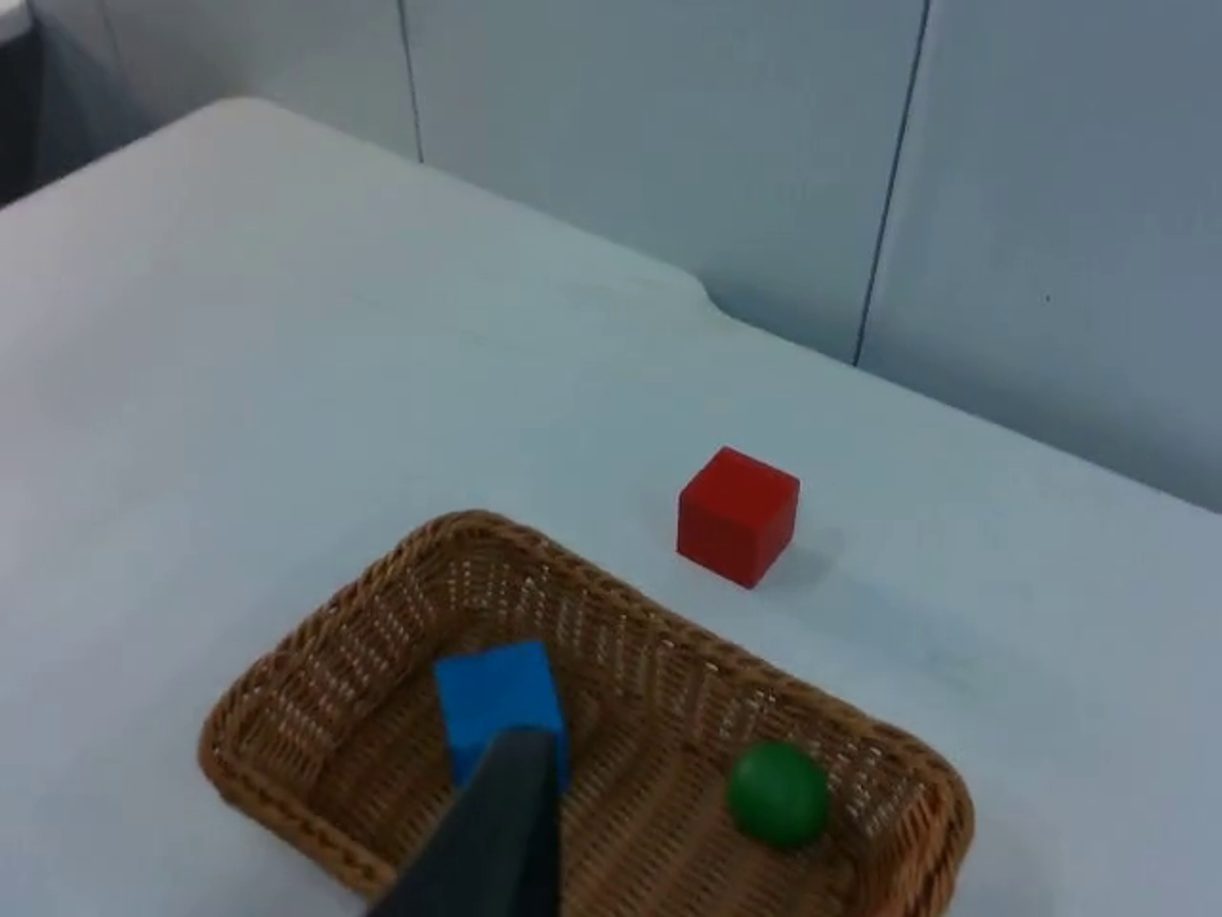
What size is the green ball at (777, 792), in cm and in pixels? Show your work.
Actual span ≈ 4.5 cm
Edge pixels: (732, 770), (827, 818)
Span in pixels = √((827 - 732)² + (818 - 770)²) = 106 px
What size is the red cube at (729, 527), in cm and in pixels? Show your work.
Actual span ≈ 6.4 cm
Edge pixels: (710, 567), (762, 463)
Span in pixels = √((762 - 710)² + (567 - 463)²) = 116 px
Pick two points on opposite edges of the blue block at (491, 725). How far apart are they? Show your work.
Actual span ≈ 4.8 cm
Edge pixels: (447, 733), (559, 713)
Span in pixels = √((559 - 447)² + (733 - 713)²) = 114 px
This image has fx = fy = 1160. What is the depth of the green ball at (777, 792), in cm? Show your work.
Depth = focal length × actual span / span in pixels = 1160 × 4.5 / 106 = 49.2 cm
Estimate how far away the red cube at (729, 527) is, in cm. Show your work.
Depth = focal length × actual span / span in pixels = 1160 × 6.4 / 116 = 64.0 cm
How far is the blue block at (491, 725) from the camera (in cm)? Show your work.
Depth = focal length × actual span / span in pixels = 1160 × 4.8 / 114 = 48.8 cm
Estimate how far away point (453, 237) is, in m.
0.884
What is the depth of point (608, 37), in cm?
77.0
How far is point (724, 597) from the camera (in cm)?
63.1
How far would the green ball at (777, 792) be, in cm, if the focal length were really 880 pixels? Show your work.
Depth = focal length × actual span / span in pixels = 880 × 4.5 / 106 = 37.4 cm
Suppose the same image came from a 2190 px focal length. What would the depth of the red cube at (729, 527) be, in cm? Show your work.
Depth = focal length × actual span / span in pixels = 2190 × 6.4 / 116 = 120.8 cm
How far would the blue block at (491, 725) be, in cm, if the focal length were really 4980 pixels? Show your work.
Depth = focal length × actual span / span in pixels = 4980 × 4.8 / 114 = 209.7 cm
